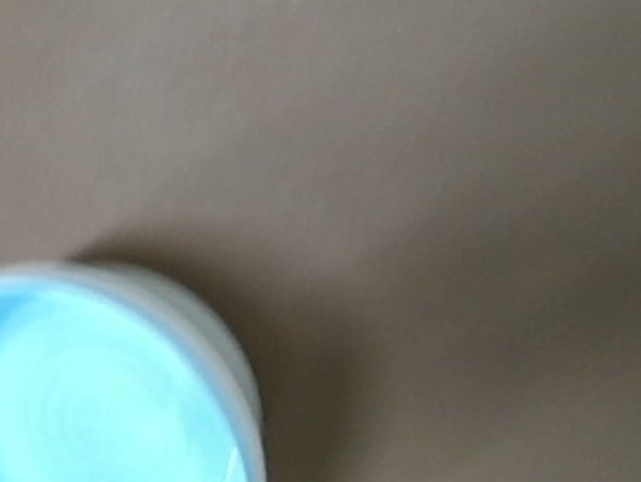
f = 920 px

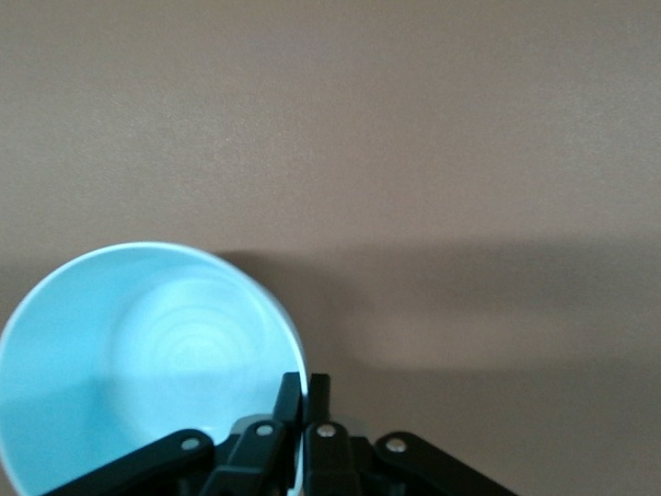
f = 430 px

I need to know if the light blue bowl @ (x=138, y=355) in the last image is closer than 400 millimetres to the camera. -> Yes
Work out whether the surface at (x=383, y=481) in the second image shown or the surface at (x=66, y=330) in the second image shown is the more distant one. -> The surface at (x=66, y=330) in the second image shown
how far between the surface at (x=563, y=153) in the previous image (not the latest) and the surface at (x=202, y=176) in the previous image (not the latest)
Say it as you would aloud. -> One hundred six millimetres
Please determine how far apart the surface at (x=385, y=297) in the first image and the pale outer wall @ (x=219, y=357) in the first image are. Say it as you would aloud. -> Fifty-four millimetres
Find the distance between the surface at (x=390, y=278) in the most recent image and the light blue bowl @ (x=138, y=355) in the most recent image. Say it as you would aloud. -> One hundred seventeen millimetres
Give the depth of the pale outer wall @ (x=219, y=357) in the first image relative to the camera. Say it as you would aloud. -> Two hundred eighty-four millimetres
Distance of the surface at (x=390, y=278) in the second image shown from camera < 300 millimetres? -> Yes
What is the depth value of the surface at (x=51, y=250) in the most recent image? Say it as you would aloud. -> One hundred ninety-four millimetres
